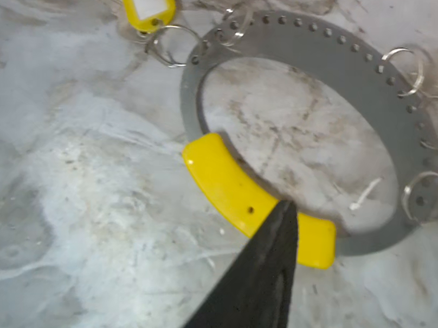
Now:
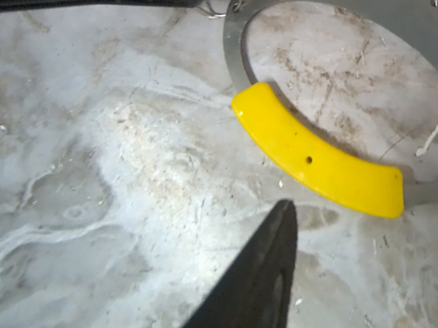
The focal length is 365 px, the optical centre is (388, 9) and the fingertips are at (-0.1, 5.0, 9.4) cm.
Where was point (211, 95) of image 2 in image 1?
[163, 141]
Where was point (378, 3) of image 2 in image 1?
[329, 66]
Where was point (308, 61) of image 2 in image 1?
[259, 115]
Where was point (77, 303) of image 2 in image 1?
out of view
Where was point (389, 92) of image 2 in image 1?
[331, 148]
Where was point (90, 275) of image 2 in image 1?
[21, 317]
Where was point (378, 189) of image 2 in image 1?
[312, 240]
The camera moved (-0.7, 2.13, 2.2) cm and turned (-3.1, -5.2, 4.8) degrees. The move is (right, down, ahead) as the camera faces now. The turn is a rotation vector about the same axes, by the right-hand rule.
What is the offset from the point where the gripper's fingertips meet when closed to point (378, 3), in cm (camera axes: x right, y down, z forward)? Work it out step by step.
Same point in image 1: (329, 66)
Lens distortion: small, but non-square pixels can throw off triangulation
Depth by eye ~ 17.0 cm
Right of the camera = (x - centre x) * depth / focal length = (378 - 388) * 17.0 / 365 = -0.5 cm
Down from the camera = (y - centre y) * depth / focal length = (3 - 9) * 17.0 / 365 = -0.3 cm
Offset = (right, down, depth) - fingertips = (-0.5, -0.3, 17.0) - (-0.1, 5.0, 9.4) = (-0.4, -5.3, 7.6) cm
If I closed now, would that point be between the fingertips? no
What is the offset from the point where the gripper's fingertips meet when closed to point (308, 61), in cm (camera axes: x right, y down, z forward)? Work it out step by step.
Same point in image 1: (259, 115)
Lens distortion: small, but non-square pixels can throw off triangulation
Depth by eye ~ 16.4 cm
Right of the camera = (x - centre x) * depth / focal length = (308 - 388) * 16.4 / 365 = -3.6 cm
Down from the camera = (y - centre y) * depth / focal length = (61 - 9) * 16.4 / 365 = 2.3 cm
Offset = (right, down, depth) - fingertips = (-3.6, 2.3, 16.4) - (-0.1, 5.0, 9.4) = (-3.5, -2.7, 7.0) cm
If I closed now, would that point be between the fingertips? no
